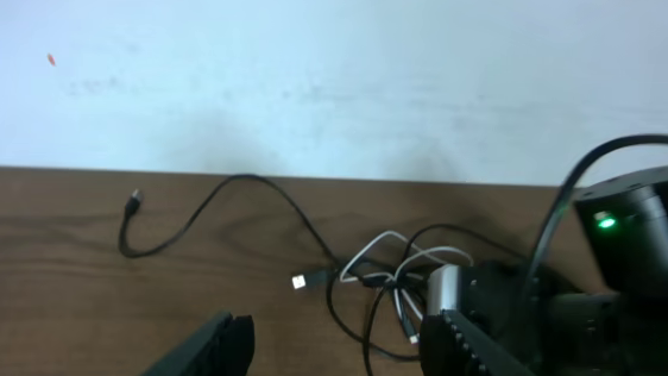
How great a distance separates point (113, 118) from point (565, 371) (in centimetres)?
51.8

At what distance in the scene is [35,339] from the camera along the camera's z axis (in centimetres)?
38.4

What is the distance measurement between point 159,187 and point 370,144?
29.3 cm

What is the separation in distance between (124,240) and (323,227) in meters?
0.25

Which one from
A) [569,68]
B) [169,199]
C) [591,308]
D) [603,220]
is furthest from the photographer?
[169,199]

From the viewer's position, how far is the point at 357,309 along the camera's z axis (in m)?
0.45

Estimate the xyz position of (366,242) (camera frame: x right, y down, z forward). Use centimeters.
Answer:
(4.3, 7.2, 51.1)

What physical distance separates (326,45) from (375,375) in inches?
13.93

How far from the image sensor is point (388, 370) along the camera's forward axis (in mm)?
407

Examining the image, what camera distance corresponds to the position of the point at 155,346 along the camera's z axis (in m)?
0.39

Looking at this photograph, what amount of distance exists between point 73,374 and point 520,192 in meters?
0.62

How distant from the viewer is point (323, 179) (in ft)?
1.88

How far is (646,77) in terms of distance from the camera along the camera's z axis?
1.547 ft

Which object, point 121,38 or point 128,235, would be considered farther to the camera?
point 128,235

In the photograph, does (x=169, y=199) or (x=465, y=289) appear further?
(x=169, y=199)

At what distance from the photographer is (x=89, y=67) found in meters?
0.42

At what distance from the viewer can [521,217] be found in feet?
1.88

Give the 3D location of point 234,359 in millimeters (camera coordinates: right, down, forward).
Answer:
(-24, 42, 93)

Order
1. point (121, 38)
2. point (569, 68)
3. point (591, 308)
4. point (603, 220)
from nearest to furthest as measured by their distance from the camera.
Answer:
point (603, 220), point (591, 308), point (121, 38), point (569, 68)

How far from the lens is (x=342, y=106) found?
47.7 centimetres

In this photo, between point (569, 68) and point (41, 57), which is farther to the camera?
point (569, 68)

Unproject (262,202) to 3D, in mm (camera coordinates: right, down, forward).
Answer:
(-98, 20, 531)

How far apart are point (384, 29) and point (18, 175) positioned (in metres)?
0.50
